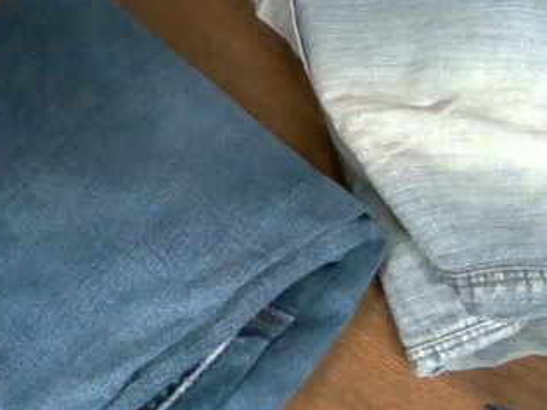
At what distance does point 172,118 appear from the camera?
26.5 cm

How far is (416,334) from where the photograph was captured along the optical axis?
0.284 m

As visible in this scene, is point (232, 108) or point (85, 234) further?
point (232, 108)

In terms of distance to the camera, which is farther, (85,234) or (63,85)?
(63,85)

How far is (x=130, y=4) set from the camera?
0.362 m

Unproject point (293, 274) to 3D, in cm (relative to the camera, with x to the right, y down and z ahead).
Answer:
(0.8, 3.0, 24.1)

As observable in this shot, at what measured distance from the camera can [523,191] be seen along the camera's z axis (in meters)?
0.289

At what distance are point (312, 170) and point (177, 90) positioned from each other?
0.247ft

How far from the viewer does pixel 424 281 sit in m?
0.284

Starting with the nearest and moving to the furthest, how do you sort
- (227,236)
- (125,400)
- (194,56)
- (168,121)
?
(125,400) < (227,236) < (168,121) < (194,56)

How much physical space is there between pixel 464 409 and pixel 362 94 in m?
0.167

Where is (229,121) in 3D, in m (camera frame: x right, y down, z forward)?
(-0.021, -0.039, 0.267)

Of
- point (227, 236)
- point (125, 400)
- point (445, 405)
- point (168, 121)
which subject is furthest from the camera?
point (445, 405)

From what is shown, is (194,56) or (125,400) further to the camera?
(194,56)

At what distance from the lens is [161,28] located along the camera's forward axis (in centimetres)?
35.8

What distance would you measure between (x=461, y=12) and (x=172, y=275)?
21.1 cm

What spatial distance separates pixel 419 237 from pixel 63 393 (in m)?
0.171

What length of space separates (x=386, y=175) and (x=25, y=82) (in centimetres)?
18.0

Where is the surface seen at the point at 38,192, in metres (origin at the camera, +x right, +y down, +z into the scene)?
(-0.107, -0.006, 0.247)

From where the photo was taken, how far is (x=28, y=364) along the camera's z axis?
223 millimetres

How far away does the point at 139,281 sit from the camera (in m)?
0.233

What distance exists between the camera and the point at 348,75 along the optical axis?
29.8 centimetres

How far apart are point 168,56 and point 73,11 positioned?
0.056m
